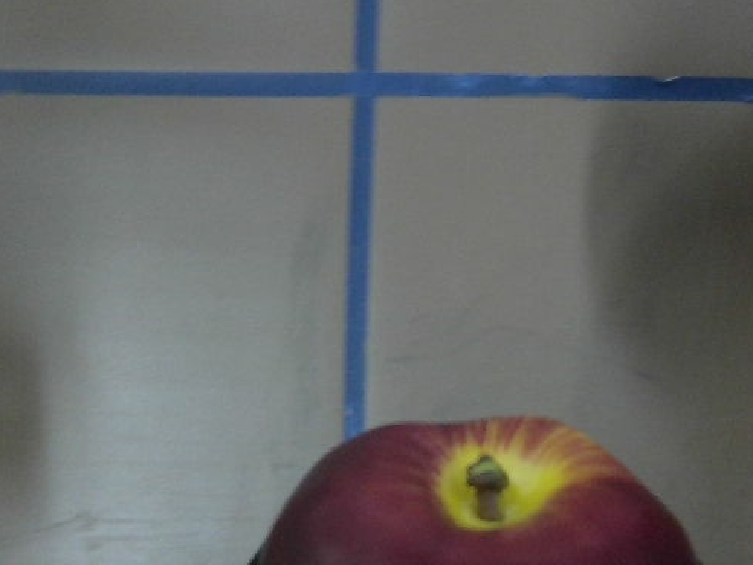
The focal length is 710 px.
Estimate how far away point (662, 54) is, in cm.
29.6
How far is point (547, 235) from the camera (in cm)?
30.7
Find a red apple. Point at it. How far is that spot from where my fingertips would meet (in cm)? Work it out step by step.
Where the fingertips would meet: at (461, 552), depth ≈ 16.0 cm
Red apple: at (495, 539), depth ≈ 11.4 cm
Ahead = object depth − fingertip depth = 11.4 − 16.0 = -4.6 cm
Right of the fingertips ≈ 0.2 cm
Down from the fingertips ≈ -1.9 cm
Distance = √(ahead² + right² + down²) = √((-4.6)² + 0.2² + (-1.9)²) = 5.0 cm
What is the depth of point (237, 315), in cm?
31.4
